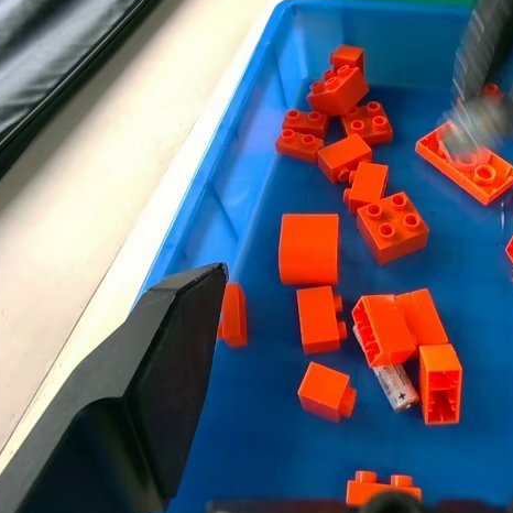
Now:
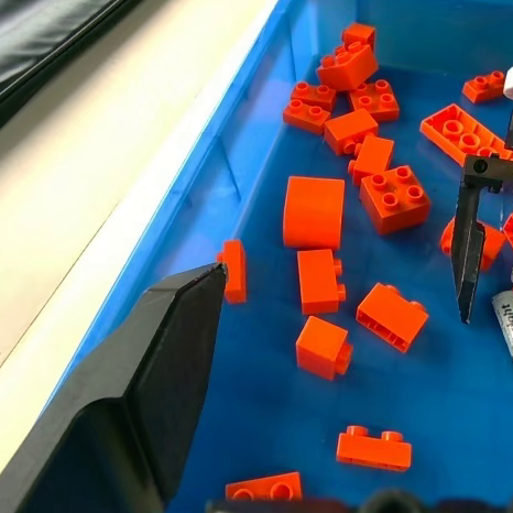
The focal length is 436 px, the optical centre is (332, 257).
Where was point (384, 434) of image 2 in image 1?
[393, 478]
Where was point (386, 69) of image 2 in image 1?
[378, 89]
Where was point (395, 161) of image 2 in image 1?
[391, 187]
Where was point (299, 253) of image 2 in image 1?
[299, 292]
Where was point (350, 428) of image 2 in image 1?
[358, 474]
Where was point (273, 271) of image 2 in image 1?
[273, 310]
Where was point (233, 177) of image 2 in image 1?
[229, 219]
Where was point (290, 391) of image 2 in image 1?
[296, 436]
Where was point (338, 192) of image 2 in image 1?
[332, 226]
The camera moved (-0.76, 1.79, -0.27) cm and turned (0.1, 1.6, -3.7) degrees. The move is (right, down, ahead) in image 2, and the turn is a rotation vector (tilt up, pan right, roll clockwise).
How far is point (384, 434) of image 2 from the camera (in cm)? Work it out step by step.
Match in image 1: (393, 478)
Lens distortion: small
With the camera's turn undone = (393, 478) rotated by (-0.1, -1.6, 3.7) degrees = (366, 481)
Parallax in y = 481 - 434 = 47 px
Pixels from centre = 481 - 257 = 224 px
Depth = (focal length * move down - pixels from centre * move ahead) / parallax = (436 * 1.79 - 224 * (-0.27)) / 47 = (780.44 - (-60.48)) / 47 = 840.92 / 47 = 17.9 cm
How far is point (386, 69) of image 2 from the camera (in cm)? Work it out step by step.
Match in image 1: (378, 89)
Lens distortion: small
With the camera's turn undone = (378, 89) rotated by (-0.1, -1.6, 3.7) degrees = (376, 93)
Parallax in y = 93 - 69 = 24 px
Pixels from centre = 93 - 257 = -164 px
Depth = (focal length * move down - pixels from centre * move ahead) / parallax = (436 * 1.79 - (-164) * (-0.27)) / 24 = (780.44 - 44.28) / 24 = 736.16 / 24 = 30.7 cm
